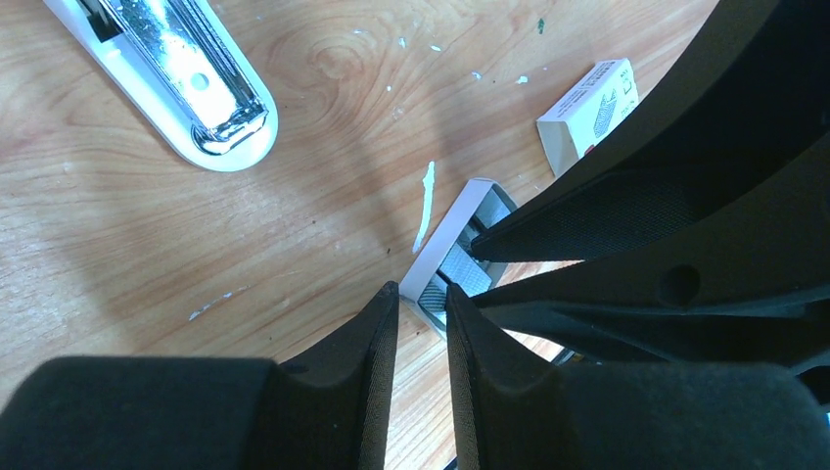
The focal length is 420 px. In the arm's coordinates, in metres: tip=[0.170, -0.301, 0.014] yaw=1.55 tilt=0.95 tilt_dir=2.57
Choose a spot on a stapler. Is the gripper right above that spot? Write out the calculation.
Stapler: at (160, 43)
Where the gripper would land: (420, 291)
Error right in the picture ≈ -0.077 m
Error up in the picture ≈ 0.066 m
Picture right, in the arm's axes = (cos(yaw), sin(yaw)) = (cos(1.55), sin(1.55)) = (0.021, 1.000)
Picture up, in the arm's axes = (-sin(yaw), cos(yaw)) = (-1.000, 0.021)
Move = error right × picture right + error up × picture up = -0.077 × (0.021, 1.000) + 0.066 × (-1.000, 0.021) = (-0.068, -0.076) m
New position = tip + move = (0.170, -0.301) + (-0.068, -0.076) = (0.102, -0.377) m
Length of the move = √((-0.068)² + (-0.076)²) = 0.102 m
Lined up (within 0.02 m)? 0.102 ≥ 0.02, so no
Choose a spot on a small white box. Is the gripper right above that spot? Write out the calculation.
Small white box: at (589, 112)
Where the gripper would land: (420, 291)
Error right in the picture ≈ 0.081 m
Error up in the picture ≈ 0.071 m
Picture right, in the arm's axes = (cos(yaw), sin(yaw)) = (cos(1.55), sin(1.55)) = (0.021, 1.000)
Picture up, in the arm's axes = (-sin(yaw), cos(yaw)) = (-1.000, 0.021)
Move = error right × picture right + error up × picture up = 0.081 × (0.021, 1.000) + 0.071 × (-1.000, 0.021) = (-0.069, 0.082) m
New position = tip + move = (0.170, -0.301) + (-0.069, 0.082) = (0.101, -0.219) m
Length of the move = √((-0.069)² + 0.082²) = 0.107 m
Lined up (within 0.02 m)? 0.107 ≥ 0.02, so no
